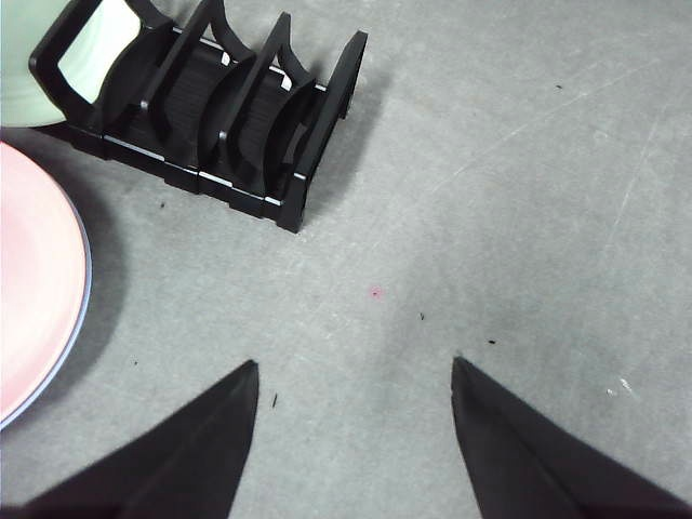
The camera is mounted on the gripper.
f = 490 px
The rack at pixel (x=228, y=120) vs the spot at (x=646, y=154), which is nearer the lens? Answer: the rack at pixel (x=228, y=120)
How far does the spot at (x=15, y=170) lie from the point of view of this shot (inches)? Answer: 11.7 inches
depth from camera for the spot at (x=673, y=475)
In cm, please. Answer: 33.9 centimetres
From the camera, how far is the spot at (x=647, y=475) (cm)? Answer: 33.5 centimetres
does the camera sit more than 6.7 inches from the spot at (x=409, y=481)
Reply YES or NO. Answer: YES
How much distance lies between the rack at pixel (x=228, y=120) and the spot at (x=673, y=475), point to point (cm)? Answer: 37.8 centimetres
